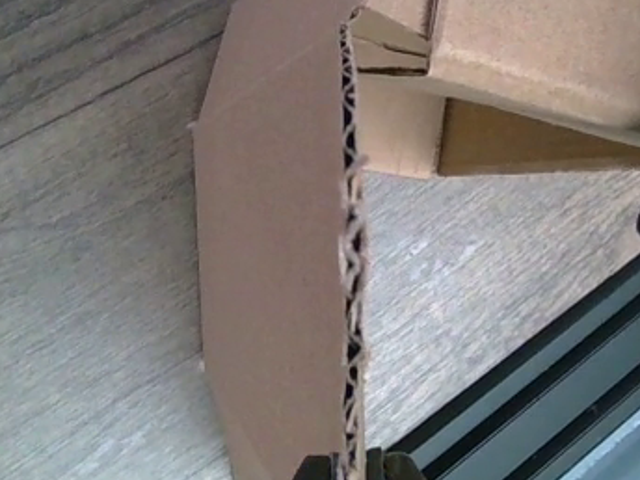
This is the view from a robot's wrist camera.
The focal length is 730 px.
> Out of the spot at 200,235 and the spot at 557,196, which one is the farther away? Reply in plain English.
The spot at 557,196, it's more distant.
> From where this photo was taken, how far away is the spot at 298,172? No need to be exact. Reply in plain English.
Close to 0.12 metres.
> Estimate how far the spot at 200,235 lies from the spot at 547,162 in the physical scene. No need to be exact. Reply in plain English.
About 0.12 metres.
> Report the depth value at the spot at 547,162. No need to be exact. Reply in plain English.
I'd estimate 0.22 metres.
